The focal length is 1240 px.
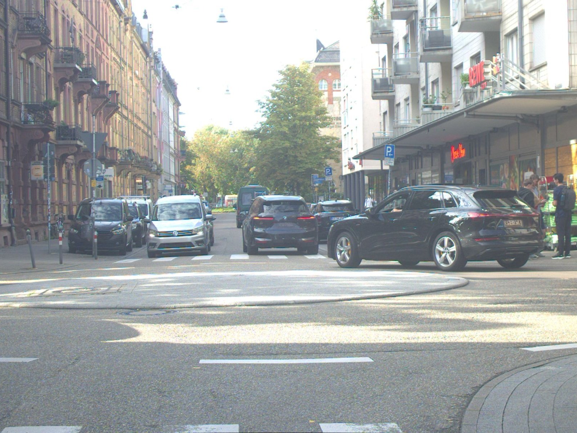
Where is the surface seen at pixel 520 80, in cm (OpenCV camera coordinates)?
(638, -371, 3394)

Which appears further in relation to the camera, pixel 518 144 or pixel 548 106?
pixel 518 144

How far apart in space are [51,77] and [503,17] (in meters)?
24.9

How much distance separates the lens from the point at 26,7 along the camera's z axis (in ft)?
153

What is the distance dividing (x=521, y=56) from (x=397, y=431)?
91.6 ft

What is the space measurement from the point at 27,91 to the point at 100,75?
17.2 m

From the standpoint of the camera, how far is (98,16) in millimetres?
69714

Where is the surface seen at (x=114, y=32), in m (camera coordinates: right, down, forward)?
(-11.15, -11.70, 79.10)

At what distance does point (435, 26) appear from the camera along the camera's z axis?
166ft

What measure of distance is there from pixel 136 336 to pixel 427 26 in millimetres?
41935

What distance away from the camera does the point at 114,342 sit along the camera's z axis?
40.8 ft

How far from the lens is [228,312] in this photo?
1520cm

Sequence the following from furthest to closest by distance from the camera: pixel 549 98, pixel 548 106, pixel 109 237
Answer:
pixel 109 237 > pixel 548 106 > pixel 549 98

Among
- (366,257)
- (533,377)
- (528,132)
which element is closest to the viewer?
(533,377)

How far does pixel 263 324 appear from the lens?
550 inches

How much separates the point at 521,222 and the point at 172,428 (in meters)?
15.1

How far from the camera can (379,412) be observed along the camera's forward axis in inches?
335

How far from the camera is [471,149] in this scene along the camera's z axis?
1699 inches

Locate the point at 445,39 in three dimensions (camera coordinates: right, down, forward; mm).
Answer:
(5467, -6110, 43092)

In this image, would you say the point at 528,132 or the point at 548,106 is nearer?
the point at 548,106

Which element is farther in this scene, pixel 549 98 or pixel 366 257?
pixel 549 98

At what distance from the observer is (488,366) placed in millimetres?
10689

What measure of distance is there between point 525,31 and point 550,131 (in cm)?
329
